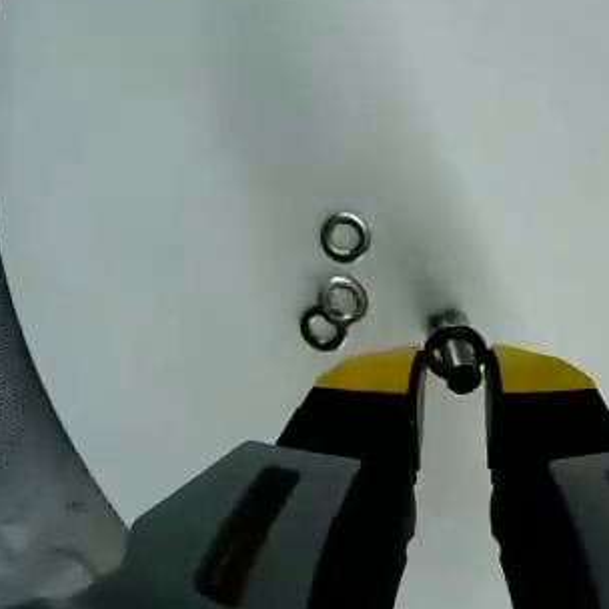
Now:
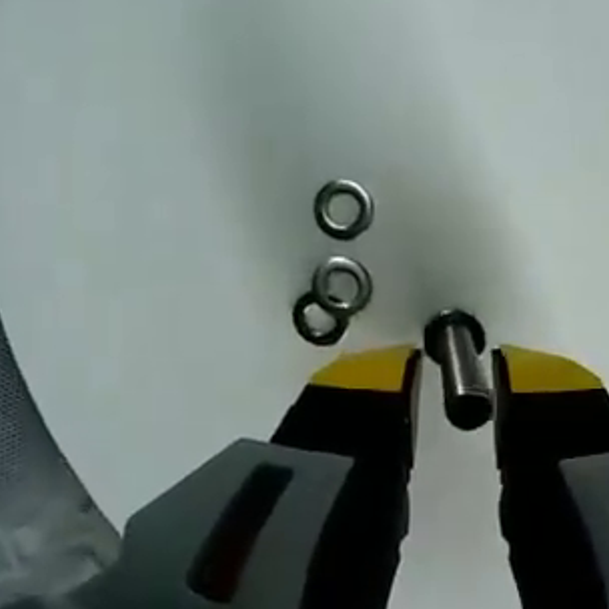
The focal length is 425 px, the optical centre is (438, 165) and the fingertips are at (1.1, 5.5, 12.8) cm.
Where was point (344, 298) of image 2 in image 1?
[345, 311]
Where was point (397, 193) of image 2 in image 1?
[391, 217]
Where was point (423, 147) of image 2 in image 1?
[413, 182]
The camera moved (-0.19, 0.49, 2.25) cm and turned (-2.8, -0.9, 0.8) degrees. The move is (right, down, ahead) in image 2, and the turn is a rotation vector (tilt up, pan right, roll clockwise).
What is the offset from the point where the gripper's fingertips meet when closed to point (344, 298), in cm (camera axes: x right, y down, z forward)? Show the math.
Same point in image 1: (345, 311)
Lens distortion: too large to triangulate
Depth by eye: about 12.8 cm
Right of the camera: about -3.0 cm
Down from the camera: about 4.2 cm
From the fingertips = (right, down, depth) - fingertips = (-3.0, 4.2, 12.8) - (1.1, 5.5, 12.8) = (-4.1, -1.3, 0.0) cm
Is that point where the fingertips would close? maybe
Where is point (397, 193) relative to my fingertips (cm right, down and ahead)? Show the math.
Same point in image 1: (391, 217)
Lens distortion: small
Corrected for the turn = (391, 217) rotated by (2.8, 0.9, -0.8) degrees = (399, 197)
Disparity in y = 197 - 193 = 4 px, too small to triangulate
Depth by eye: about 13.3 cm
Right of the camera = (x - centre x) * depth / focal length = (397 - 438) * 13.3 / 425 = -1.3 cm
Down from the camera = (y - centre y) * depth / focal length = (193 - 165) * 13.3 / 425 = 0.9 cm
From the fingertips = (right, down, depth) - fingertips = (-1.3, 0.9, 13.3) - (1.1, 5.5, 12.8) = (-2.4, -4.6, 0.5) cm
Is that point where the fingertips would close? no
